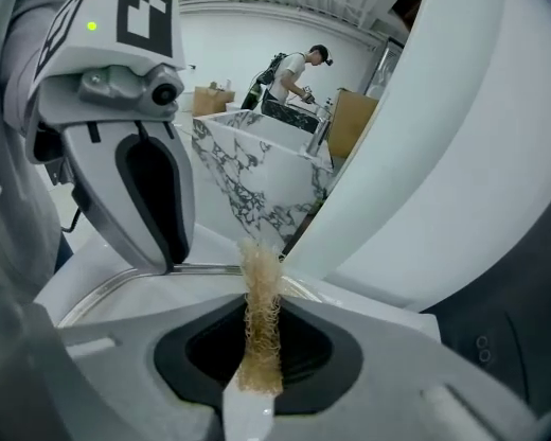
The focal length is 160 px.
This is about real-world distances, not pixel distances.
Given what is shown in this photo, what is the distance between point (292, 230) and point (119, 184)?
55.0 cm

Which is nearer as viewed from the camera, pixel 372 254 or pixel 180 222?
pixel 180 222

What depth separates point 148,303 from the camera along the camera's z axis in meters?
0.120

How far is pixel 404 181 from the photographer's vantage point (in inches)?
5.43

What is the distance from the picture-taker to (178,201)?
11.0cm

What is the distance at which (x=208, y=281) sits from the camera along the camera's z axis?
0.144 m

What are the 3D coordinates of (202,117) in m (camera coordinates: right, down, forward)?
(-0.234, -0.339, 0.435)

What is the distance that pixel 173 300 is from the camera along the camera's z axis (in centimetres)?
13.1

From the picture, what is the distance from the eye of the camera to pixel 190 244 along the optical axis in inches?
4.39

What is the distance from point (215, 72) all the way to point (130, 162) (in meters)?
4.036

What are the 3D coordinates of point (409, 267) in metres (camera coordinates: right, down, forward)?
(0.175, 0.062, 0.173)

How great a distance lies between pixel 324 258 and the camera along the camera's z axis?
254mm

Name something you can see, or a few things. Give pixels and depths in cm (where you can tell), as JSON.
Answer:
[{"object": "lid", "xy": [129, 288], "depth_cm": 11.6}, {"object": "scrubber", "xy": [261, 277]}, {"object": "person", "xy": [292, 75]}]

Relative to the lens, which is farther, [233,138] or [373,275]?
[233,138]

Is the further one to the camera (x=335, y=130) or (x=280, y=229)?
(x=335, y=130)

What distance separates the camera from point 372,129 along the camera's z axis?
0.253 m

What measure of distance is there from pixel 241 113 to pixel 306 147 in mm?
366

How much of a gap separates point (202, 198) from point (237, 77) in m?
3.404
